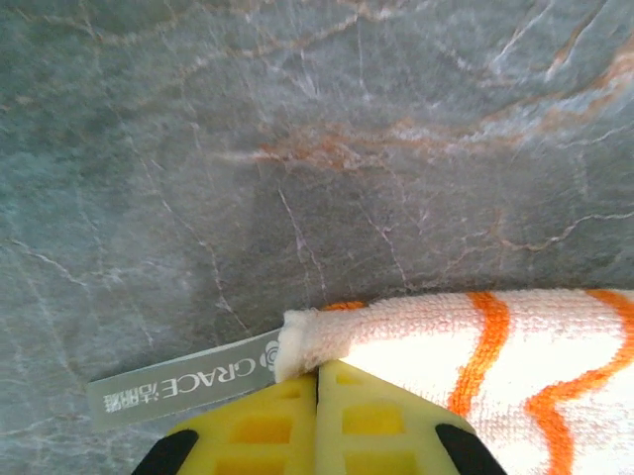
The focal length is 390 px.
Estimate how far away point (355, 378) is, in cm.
8.2
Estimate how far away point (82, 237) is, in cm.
9.4
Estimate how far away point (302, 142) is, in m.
0.092
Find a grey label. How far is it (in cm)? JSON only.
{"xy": [178, 388], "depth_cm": 10.2}
